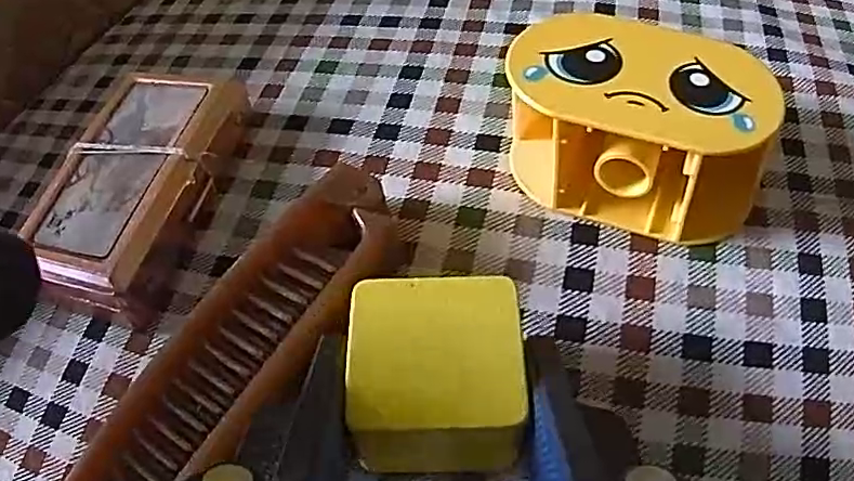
If this image were split down the middle into two tiles, which tile would lack the brown comb, left or right? Right
Would moving the yellow block seen at (433, 348) rightward in the camera view bring it horizontally closer to the brown comb? No
